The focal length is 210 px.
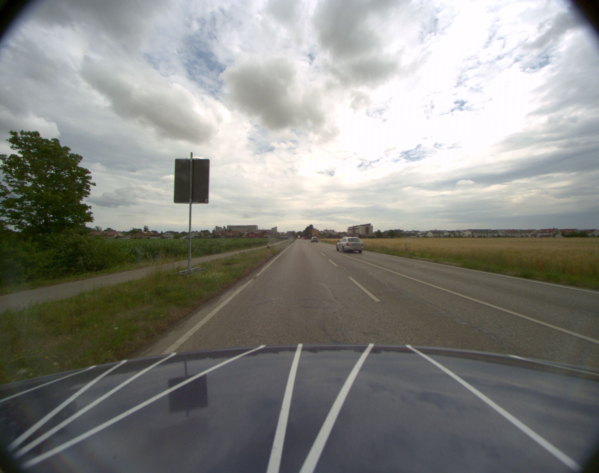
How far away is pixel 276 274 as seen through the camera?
30.7ft

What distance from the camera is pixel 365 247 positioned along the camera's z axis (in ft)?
57.7

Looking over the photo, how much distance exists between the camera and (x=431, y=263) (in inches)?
495

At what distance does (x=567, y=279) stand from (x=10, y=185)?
21918mm

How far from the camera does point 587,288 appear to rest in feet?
19.7

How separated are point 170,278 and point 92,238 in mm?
6977

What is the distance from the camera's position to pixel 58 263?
8.60 m

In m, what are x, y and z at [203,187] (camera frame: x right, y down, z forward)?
(-3.41, -1.80, 7.35)

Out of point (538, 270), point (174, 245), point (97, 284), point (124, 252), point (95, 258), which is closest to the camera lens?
point (97, 284)

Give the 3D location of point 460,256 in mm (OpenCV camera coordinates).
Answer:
(9119, 973, 12009)

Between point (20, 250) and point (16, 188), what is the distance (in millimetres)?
4871

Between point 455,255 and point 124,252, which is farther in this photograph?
point 124,252

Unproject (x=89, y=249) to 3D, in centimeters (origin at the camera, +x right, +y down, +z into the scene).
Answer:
(-973, 47, 970)

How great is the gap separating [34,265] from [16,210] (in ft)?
14.7

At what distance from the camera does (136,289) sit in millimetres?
5820

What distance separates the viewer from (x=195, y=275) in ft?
23.4

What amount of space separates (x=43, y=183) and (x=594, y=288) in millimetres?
20677

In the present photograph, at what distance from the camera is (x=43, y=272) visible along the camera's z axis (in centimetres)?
831

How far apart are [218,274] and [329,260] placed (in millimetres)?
8013

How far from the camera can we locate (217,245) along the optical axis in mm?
22405

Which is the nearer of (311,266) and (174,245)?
(311,266)

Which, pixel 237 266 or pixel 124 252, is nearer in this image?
pixel 237 266

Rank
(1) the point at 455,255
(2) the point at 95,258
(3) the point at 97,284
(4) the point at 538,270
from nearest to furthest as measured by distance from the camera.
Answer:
(3) the point at 97,284 → (4) the point at 538,270 → (2) the point at 95,258 → (1) the point at 455,255
